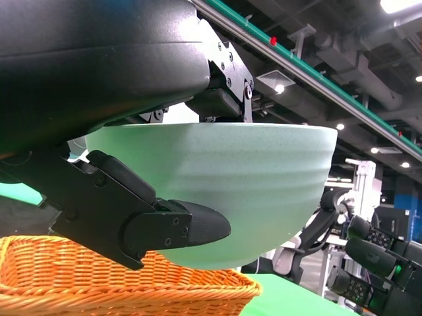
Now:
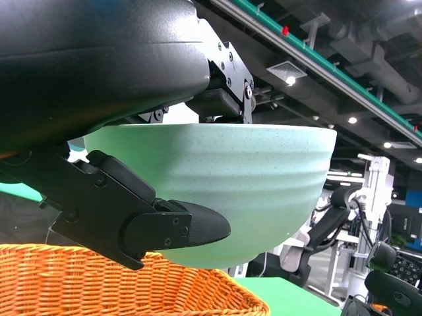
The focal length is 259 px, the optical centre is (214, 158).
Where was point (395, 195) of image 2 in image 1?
[383, 200]
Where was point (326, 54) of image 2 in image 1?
[312, 63]
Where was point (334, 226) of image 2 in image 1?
[324, 229]
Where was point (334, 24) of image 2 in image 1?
[320, 35]
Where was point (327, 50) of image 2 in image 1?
[314, 59]
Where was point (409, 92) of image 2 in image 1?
[393, 99]
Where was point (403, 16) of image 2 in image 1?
[383, 28]
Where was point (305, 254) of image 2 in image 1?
[297, 256]
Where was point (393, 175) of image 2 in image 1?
[381, 180]
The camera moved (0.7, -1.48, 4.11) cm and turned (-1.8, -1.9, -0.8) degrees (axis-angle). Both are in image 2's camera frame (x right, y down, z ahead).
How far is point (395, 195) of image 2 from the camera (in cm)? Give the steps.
Match in image 1: (383, 200)
Lens distortion: small
Corrected for the turn = (383, 200) rotated by (1.8, 1.9, 0.8) degrees = (394, 195)
Disparity in x = 394 − 395 = -1 px, too small to triangulate
Depth by eye ≈ 639.3 cm
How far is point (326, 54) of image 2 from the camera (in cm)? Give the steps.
Match in image 1: (312, 63)
Lens distortion: small
Corrected for the turn = (312, 63) rotated by (1.8, 1.9, 0.8) degrees = (325, 54)
Disparity in x = 325 − 326 = -1 px, too small to triangulate
Depth by eye ≈ 392.2 cm
